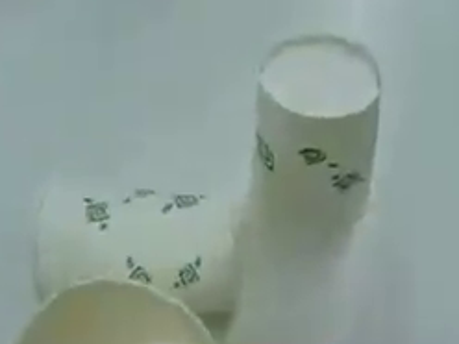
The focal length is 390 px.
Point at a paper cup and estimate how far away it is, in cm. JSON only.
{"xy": [321, 80], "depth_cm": 15.6}
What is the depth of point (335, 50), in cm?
16.5
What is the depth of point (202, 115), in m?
0.27
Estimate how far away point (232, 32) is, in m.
0.32
